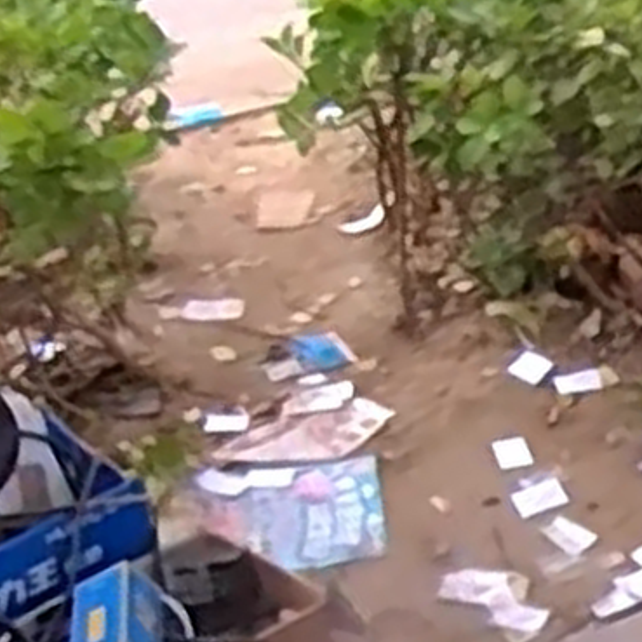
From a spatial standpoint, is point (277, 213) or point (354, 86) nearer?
point (354, 86)

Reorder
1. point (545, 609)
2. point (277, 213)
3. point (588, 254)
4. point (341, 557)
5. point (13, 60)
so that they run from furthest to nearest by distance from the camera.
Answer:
point (277, 213) > point (588, 254) > point (13, 60) > point (341, 557) > point (545, 609)

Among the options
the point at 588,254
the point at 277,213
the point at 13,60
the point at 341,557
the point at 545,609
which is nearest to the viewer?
the point at 545,609

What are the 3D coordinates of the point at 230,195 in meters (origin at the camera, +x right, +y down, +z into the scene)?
(-0.169, -0.235, 2.584)

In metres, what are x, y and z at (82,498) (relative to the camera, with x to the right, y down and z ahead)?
(-0.224, 0.167, 1.324)

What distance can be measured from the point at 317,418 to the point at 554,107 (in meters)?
0.500

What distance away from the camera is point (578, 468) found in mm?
1601

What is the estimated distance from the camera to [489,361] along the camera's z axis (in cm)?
182.7

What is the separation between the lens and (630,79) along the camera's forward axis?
158.2 centimetres

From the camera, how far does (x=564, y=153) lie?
1.734m

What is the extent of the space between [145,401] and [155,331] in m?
0.259

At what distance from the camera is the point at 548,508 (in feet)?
5.089

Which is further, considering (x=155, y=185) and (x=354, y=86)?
(x=155, y=185)

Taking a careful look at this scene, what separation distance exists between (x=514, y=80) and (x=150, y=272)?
2.465 feet

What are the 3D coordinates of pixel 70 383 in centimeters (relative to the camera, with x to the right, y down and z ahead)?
(-32.7, 8.1, 183.1)

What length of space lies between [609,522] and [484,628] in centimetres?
19.8

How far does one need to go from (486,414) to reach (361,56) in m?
0.504

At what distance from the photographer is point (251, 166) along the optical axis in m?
2.671

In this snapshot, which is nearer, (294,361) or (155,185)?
(294,361)

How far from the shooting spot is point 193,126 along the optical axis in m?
2.767

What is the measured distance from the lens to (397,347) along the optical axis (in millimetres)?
1952

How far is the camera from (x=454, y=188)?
2.166m

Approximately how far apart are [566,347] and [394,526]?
0.381 meters
